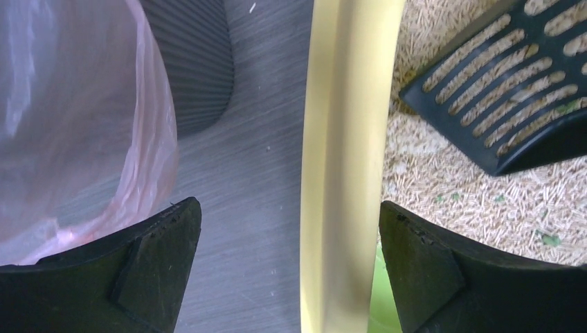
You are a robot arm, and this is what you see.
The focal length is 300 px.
Prompt: How much reach is still needed along the approach axis to get level with the black slotted plastic scoop located at <532, 134>? Tell me briefly.
Response: Approximately 5.8 cm.

Prompt: Relative to the hand, does the black slotted plastic scoop located at <532, 134> fall on the left or right? Tell me briefly.
Response: Should be right.

